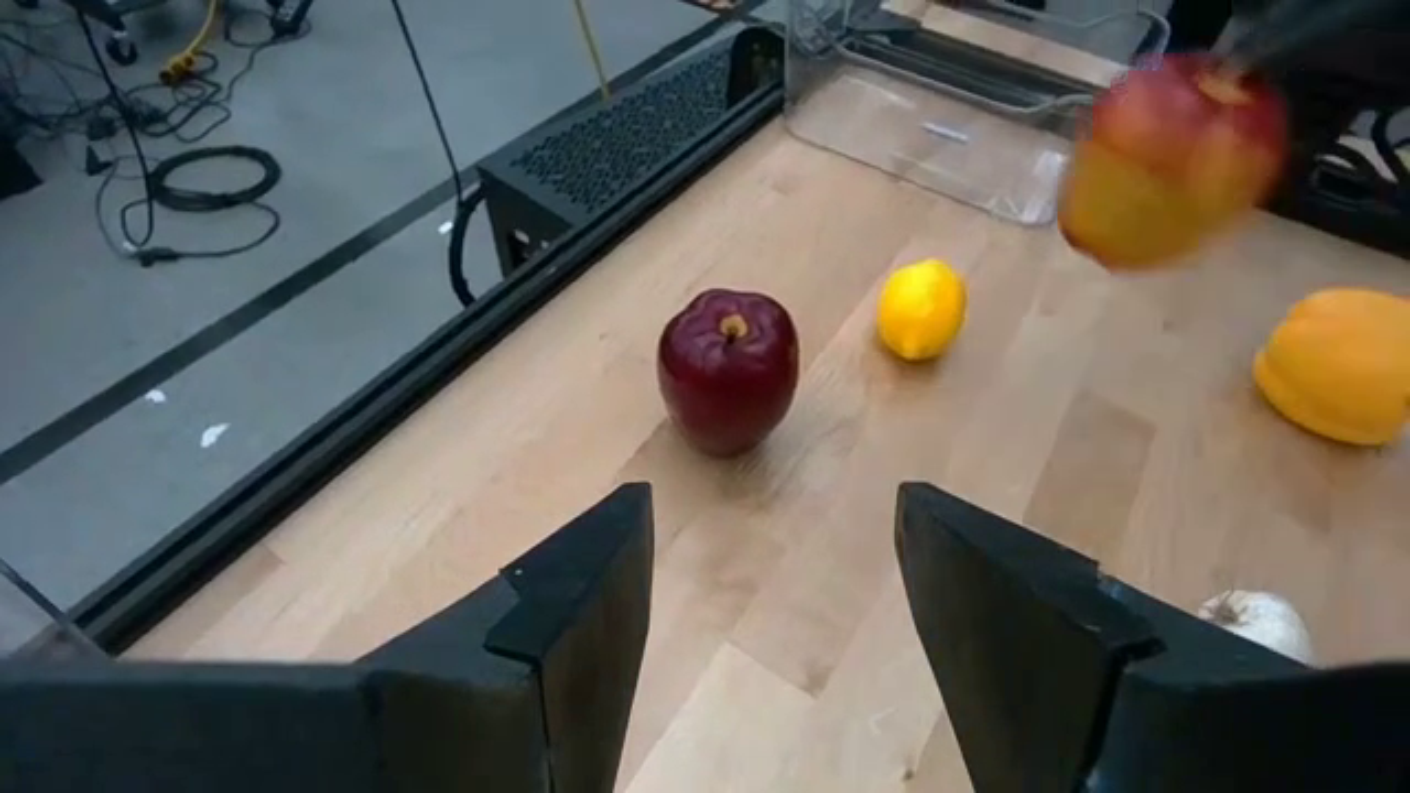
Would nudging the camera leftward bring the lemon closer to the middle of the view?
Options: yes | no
no
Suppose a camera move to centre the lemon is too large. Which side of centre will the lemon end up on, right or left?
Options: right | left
left
